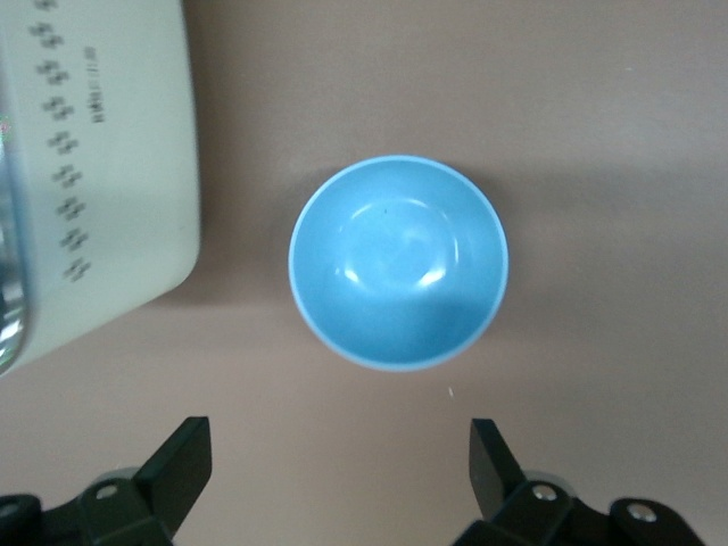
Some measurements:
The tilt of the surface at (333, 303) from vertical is 27 deg.
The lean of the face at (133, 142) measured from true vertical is 1 deg.
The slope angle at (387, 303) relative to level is 22 deg.
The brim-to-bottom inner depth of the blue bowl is 0.045 meters.
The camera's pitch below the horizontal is 77 deg.
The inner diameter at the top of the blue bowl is 0.124 meters.
